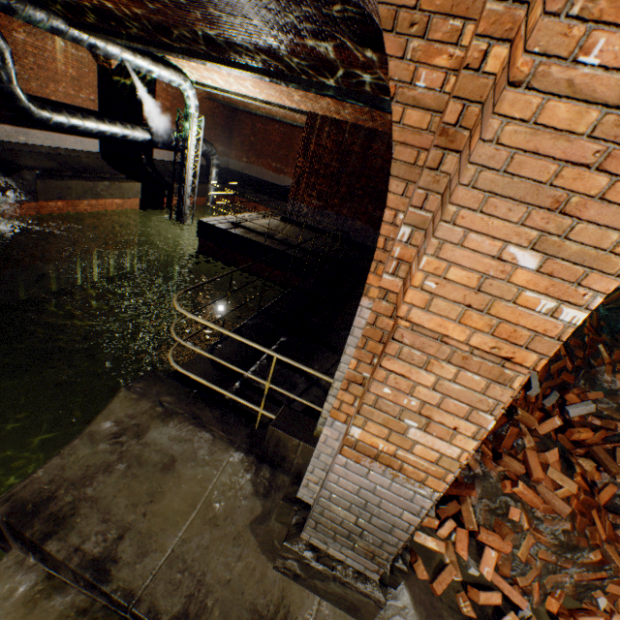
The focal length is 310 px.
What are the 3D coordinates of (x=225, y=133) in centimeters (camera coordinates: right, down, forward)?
(-587, -1223, 2145)

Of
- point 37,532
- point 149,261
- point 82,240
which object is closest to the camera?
point 37,532

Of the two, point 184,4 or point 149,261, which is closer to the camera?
point 184,4

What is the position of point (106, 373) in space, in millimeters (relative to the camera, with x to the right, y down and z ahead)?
(-7107, 2212, 10805)

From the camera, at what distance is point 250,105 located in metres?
16.0

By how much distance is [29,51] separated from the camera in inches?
420

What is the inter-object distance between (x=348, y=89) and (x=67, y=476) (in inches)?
293

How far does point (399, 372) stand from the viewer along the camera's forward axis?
1741 mm

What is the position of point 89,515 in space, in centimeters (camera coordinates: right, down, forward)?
(-187, 175, 264)

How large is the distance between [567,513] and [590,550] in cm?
35

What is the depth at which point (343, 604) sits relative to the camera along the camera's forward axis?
2459mm

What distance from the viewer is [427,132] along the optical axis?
173 centimetres

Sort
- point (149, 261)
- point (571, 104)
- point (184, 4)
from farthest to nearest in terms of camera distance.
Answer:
point (149, 261) > point (184, 4) > point (571, 104)

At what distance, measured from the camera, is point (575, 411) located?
13.5 feet

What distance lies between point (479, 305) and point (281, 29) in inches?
233

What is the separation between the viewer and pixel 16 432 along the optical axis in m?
8.26

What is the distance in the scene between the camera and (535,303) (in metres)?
1.34

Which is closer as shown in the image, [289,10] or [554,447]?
[554,447]

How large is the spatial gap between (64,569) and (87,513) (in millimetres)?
362

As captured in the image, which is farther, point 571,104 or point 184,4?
point 184,4

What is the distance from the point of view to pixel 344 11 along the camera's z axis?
391cm

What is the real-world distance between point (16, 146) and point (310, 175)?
35.1ft

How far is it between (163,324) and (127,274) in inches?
158
